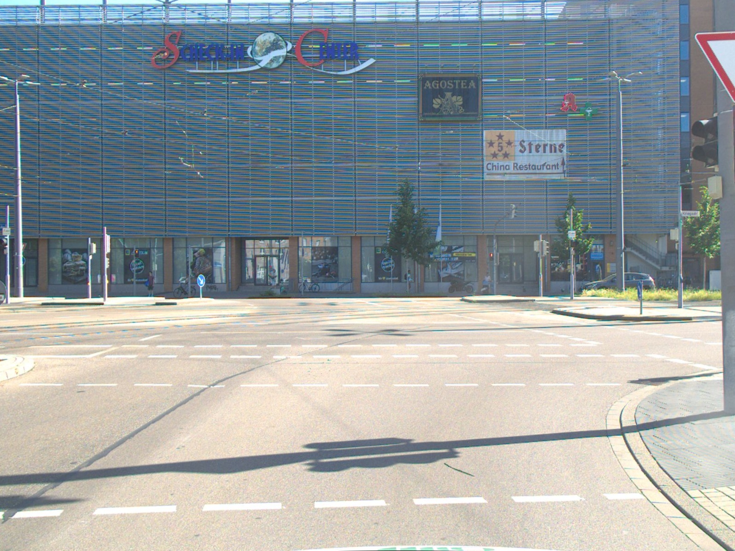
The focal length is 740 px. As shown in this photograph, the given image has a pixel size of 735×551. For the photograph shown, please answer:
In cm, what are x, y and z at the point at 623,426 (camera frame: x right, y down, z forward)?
(264, 149, 757)

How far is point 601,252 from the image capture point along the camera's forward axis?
204 feet

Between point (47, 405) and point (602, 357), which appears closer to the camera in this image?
point (47, 405)

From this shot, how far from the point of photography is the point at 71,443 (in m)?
6.66

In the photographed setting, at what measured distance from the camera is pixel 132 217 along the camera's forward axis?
6377 cm

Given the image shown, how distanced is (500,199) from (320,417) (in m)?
55.8

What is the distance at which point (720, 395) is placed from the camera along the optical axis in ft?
28.8

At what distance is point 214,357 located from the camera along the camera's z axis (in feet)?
42.4

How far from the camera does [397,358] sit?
12.7 metres

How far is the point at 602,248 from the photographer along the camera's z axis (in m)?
62.2

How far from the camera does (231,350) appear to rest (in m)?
14.0

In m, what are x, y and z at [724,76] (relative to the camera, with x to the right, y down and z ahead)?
(3.86, -2.05, 7.85)

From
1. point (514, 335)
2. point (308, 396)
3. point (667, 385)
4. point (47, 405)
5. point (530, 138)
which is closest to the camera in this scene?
point (47, 405)

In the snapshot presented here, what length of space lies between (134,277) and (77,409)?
193ft

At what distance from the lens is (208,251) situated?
210 feet

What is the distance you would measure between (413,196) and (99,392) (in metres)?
54.2

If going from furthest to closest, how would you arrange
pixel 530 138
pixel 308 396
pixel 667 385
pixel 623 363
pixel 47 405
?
pixel 530 138 → pixel 623 363 → pixel 667 385 → pixel 308 396 → pixel 47 405

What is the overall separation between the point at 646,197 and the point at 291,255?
31.1 meters

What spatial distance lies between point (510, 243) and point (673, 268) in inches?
547

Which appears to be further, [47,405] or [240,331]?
[240,331]

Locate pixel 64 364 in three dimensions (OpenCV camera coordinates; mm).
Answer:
(-4706, 1319, 11738)

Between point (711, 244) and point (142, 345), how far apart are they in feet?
161

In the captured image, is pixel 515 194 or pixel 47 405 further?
pixel 515 194
